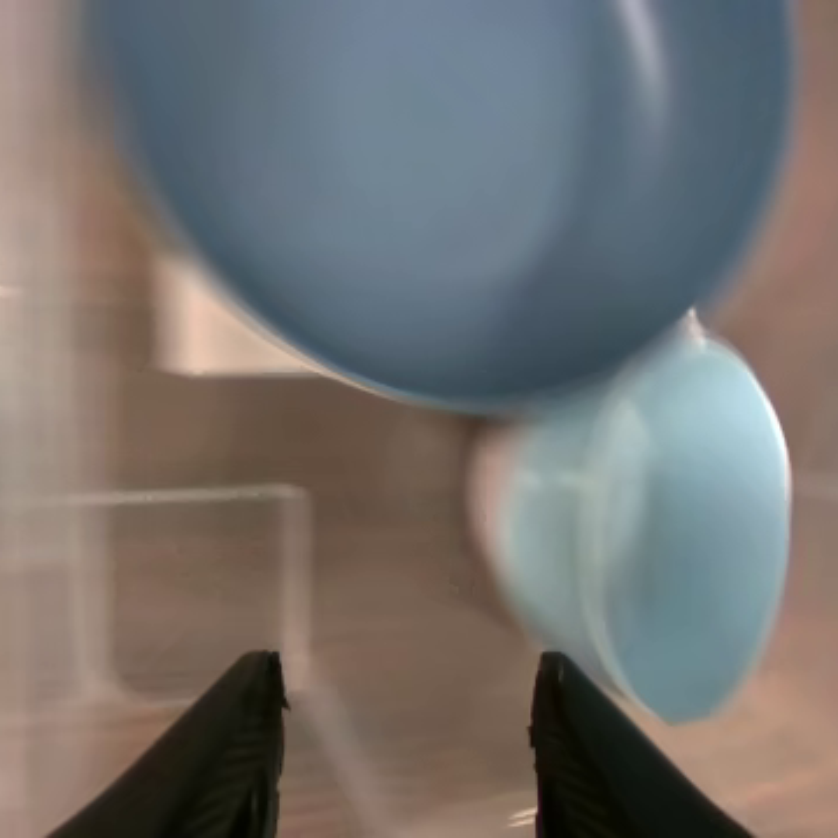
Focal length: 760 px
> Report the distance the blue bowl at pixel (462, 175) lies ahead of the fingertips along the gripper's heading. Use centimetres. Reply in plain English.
Depth-wise, along the approach, the blue bowl at pixel (462, 175) lies in front of the fingers by 20.5 centimetres.
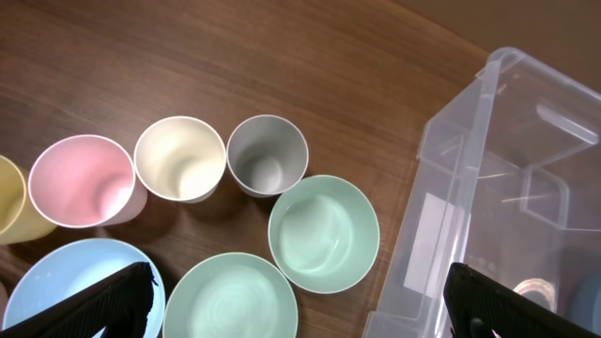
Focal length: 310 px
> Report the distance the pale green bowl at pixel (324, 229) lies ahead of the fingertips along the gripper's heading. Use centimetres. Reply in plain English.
Depth-wise, along the approach, the pale green bowl at pixel (324, 229) lies in front of the fingers by 22.1 centimetres.
